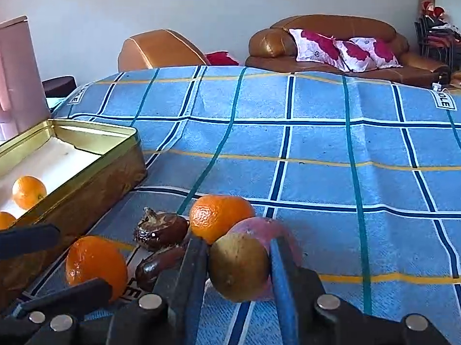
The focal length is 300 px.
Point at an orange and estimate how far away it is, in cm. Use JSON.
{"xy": [214, 214], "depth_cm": 20.0}
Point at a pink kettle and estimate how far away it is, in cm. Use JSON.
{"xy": [5, 62], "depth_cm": 36.7}
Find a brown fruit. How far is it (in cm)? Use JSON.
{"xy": [238, 262], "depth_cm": 10.9}
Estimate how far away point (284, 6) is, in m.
2.628
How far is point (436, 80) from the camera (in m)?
2.550
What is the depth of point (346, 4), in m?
2.837
